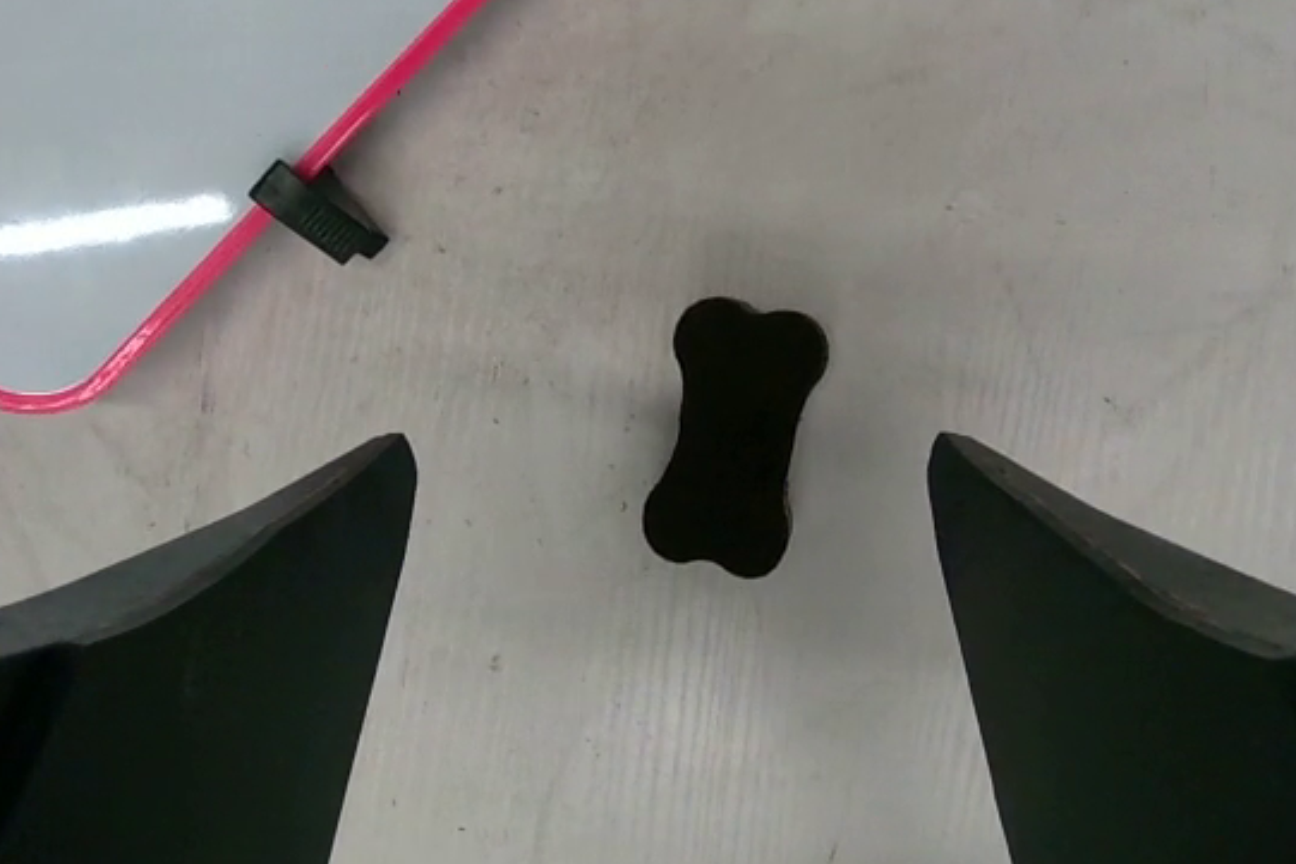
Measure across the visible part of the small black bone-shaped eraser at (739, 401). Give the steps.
Physical size: about 6.7 cm
Edge pixels: (708, 561), (758, 310)
Apparent size = sqrt((758 - 708)^2 + (561 - 310)^2) = 256 px
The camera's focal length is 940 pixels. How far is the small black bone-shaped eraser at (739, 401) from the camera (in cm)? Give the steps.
Depth = focal length * physical size / apparent size = 940 * 6.7 / 256 = 24.6 cm
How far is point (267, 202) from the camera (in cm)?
24.3
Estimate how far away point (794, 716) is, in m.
0.262
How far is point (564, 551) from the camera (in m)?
0.269
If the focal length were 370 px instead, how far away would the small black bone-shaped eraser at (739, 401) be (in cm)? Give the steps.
Depth = focal length * physical size / apparent size = 370 * 6.7 / 256 = 9.7 cm
